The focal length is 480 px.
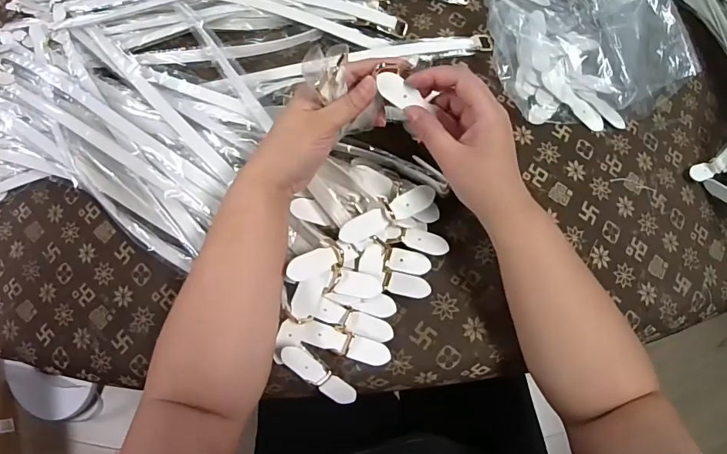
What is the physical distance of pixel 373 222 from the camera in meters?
0.391

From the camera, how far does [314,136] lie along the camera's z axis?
355 millimetres

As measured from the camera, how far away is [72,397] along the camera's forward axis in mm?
1032

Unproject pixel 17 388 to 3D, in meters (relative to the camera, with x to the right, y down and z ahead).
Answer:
(-0.967, 0.521, 1.054)

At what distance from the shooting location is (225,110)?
1.511 ft

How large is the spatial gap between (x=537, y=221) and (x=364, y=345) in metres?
0.172

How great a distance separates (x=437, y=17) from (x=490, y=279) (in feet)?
1.006

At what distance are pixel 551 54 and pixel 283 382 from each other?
431 millimetres

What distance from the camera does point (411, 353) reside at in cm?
40.3

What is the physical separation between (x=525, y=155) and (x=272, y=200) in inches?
10.31

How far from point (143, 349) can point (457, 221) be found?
31.6 centimetres

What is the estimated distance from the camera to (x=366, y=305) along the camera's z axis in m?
0.397

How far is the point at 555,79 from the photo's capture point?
45.2 cm

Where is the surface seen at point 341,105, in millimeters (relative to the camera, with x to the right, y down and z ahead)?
(-16, -93, 354)

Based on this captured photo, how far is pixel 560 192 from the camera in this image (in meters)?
0.446

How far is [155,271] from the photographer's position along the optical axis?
16.87 inches

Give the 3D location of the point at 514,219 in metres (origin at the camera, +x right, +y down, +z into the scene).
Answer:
(0.114, -0.003, 0.347)

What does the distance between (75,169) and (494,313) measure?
1.445 ft
